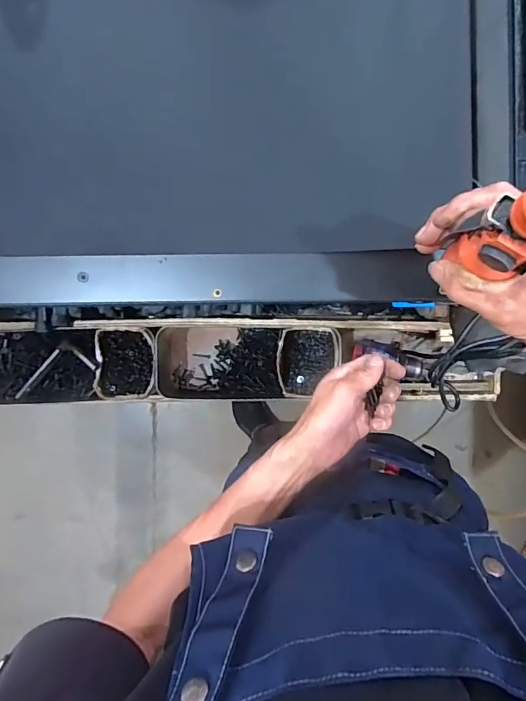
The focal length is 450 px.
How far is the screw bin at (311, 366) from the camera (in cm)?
79.5
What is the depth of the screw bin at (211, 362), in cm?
81.3
